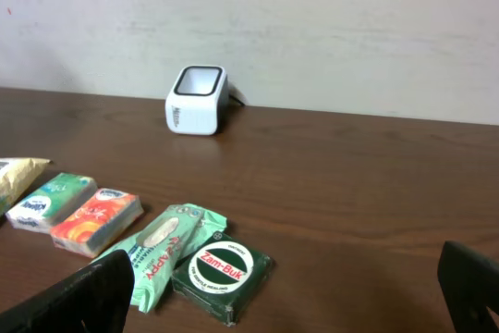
How deep is the mint-green packet @ (176, 232) relative to the fingertips, in the gripper's pointing direction? -> 158 millimetres.
Is the mint-green packet @ (176, 232) on the gripper's right or left side? -> Left.
